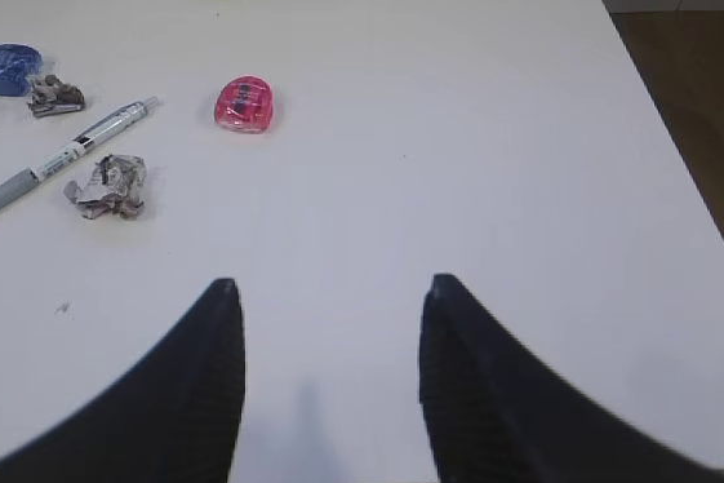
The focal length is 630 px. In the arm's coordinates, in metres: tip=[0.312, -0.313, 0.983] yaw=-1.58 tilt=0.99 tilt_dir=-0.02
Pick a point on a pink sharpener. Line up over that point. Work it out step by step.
Pink sharpener: at (245, 105)
Going straight down, the gripper lands at: (313, 460)
Error right in the picture ≈ -0.046 m
Error up in the picture ≈ 0.221 m
Picture right, in the arm's axes = (cos(yaw), sin(yaw)) = (cos(-1.58), sin(-1.58)) = (-0.009, -1.000)
Picture up, in the arm's axes = (-sin(yaw), cos(yaw)) = (1.000, -0.009)
Move = error right · picture right + error up · picture up = -0.046 · (-0.009, -1.000) + 0.221 · (1.000, -0.009) = (0.221, 0.044) m
Target = tip + move = (0.312, -0.313) + (0.221, 0.044) = (0.533, -0.269) m
Length of the move = √(0.221² + 0.044²) = 0.225 m
Lined up to begin with (within 0.02 m)? 0.225 ≥ 0.02, so no
